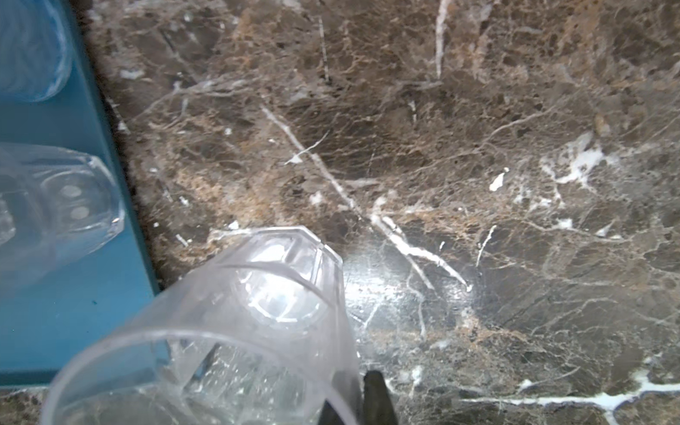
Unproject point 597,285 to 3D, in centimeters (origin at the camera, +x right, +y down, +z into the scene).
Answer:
(16.5, 4.4, 17.2)

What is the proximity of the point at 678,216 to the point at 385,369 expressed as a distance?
0.667ft

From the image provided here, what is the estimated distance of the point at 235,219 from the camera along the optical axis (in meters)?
0.204

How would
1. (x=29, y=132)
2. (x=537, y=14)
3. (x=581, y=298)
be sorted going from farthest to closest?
(x=29, y=132) → (x=581, y=298) → (x=537, y=14)

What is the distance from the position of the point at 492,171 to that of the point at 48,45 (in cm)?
26.7

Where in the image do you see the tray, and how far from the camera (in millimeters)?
(58, 317), 243 millimeters

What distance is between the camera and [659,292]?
6.54 inches

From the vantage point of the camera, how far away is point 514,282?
7.10 inches

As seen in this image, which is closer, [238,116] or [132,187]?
[238,116]

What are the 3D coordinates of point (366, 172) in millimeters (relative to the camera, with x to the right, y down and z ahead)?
(17, -23, 182)

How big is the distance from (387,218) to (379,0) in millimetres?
116

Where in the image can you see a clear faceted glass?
(231, 347)

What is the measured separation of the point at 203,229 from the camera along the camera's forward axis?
0.210m

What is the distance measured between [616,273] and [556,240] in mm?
43

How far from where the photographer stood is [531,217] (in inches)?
6.71

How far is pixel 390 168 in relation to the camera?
0.587 feet

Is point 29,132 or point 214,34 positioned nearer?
point 214,34

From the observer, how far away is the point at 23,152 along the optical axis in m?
0.170

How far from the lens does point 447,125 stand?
6.62 inches
